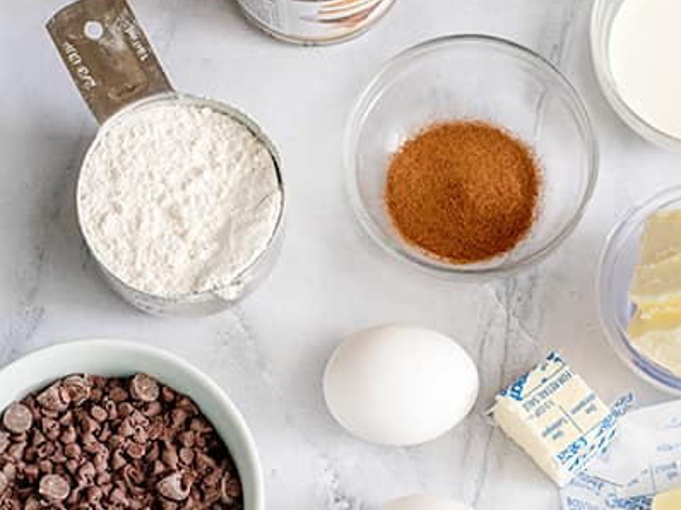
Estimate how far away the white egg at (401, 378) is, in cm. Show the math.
Edges: (322, 386), (479, 386)
True size: about 5.6 cm
Size in the image = 479 - 322 = 157 px
Focal length: about 2240 px
Depth = focal length * true size / size in the image = 2240 * 5.6 / 157 = 79.9 cm
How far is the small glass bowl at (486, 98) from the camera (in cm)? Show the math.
Edges: (345, 155), (598, 155)
True size: about 9.6 cm
Size in the image = 598 - 345 = 253 px
Depth = focal length * true size / size in the image = 2240 * 9.6 / 253 = 85.0 cm
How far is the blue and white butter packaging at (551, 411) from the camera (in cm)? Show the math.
Edges: (546, 476), (630, 395)
True size: about 4.2 cm
Size in the image = sqrt((630 - 546)^2 + (476 - 395)^2) = 117 px
Depth = focal length * true size / size in the image = 2240 * 4.2 / 117 = 80.4 cm
